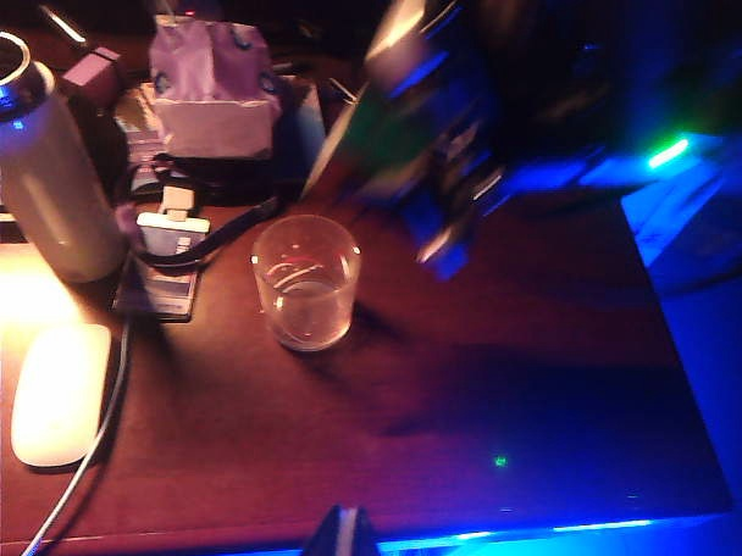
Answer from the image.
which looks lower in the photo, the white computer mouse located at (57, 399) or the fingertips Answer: the fingertips
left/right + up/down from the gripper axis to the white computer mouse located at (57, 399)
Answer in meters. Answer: left 0.246; down 0.187
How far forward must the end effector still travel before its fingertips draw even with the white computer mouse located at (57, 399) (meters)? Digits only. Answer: 0.254
